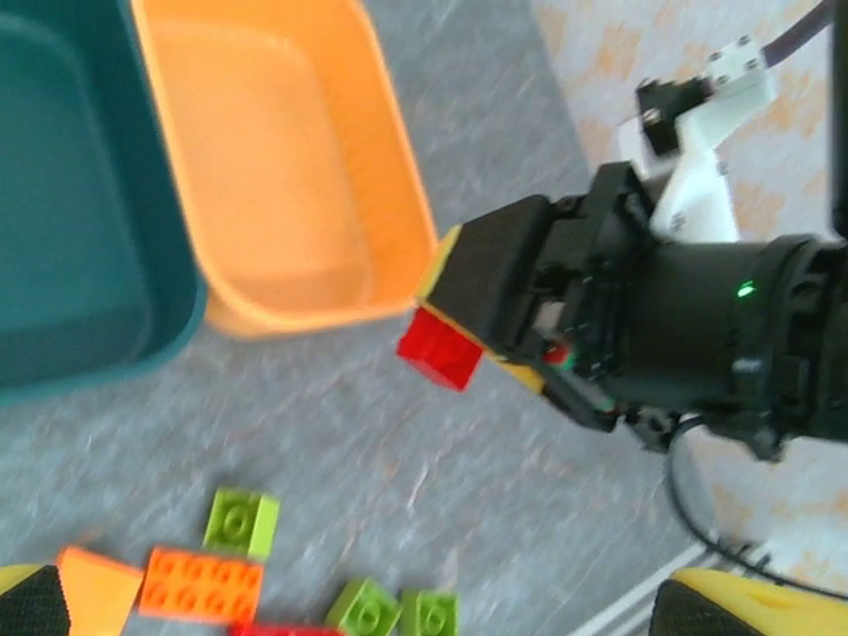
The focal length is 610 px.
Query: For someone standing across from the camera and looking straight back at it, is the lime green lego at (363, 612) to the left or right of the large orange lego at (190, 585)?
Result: left
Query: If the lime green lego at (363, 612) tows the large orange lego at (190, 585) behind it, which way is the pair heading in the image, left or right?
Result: right
